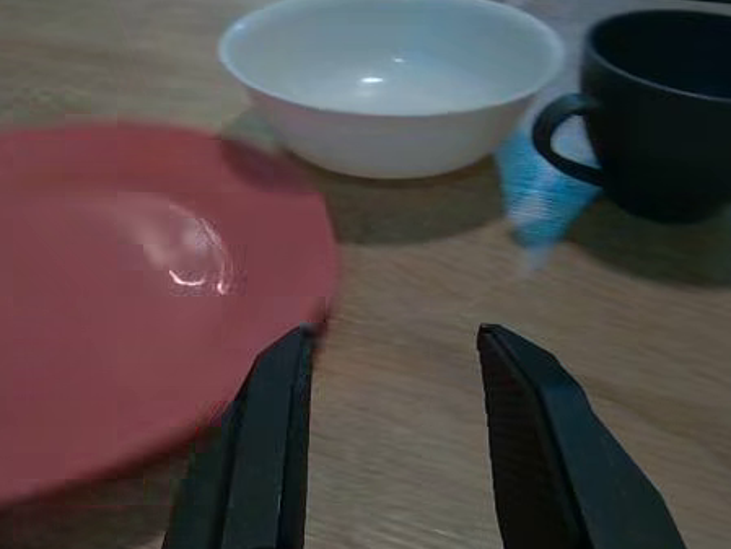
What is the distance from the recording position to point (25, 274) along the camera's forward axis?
0.248 meters

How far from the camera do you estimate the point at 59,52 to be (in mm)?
429

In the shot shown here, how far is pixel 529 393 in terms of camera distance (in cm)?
8.4

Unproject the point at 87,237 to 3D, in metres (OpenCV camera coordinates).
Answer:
(-0.114, -0.015, 0.263)

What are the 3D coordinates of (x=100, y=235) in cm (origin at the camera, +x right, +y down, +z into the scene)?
(-10.9, -1.6, 26.4)

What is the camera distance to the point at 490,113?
281 mm

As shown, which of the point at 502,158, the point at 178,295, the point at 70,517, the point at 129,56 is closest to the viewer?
the point at 70,517

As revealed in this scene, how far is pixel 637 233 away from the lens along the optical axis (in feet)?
0.936

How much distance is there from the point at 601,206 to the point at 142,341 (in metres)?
0.204

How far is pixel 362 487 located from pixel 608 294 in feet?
0.414

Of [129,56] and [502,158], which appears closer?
[502,158]

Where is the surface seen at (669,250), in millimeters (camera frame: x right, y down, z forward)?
(125, -10, 278)

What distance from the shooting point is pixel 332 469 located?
0.632ft

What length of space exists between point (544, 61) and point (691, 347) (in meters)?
0.159

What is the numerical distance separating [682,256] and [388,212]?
0.121 meters

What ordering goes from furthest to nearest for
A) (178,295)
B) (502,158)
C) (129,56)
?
(129,56)
(502,158)
(178,295)

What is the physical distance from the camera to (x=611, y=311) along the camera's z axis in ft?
0.815

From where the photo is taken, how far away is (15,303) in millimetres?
237

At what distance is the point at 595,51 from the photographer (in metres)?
0.271

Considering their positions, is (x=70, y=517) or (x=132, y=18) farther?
(x=132, y=18)

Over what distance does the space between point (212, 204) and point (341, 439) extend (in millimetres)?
125

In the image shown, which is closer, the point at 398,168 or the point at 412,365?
the point at 412,365

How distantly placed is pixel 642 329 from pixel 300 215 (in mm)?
135
